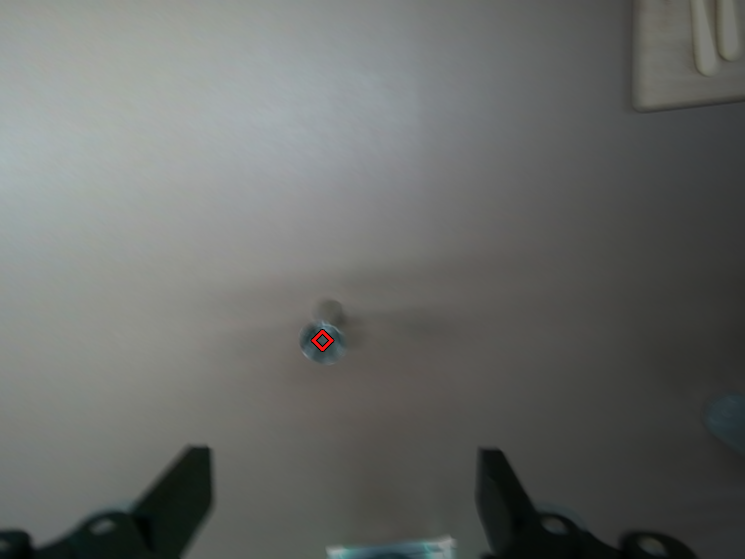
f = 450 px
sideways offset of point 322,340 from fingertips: 5.1 cm left
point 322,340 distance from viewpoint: 51.0 cm
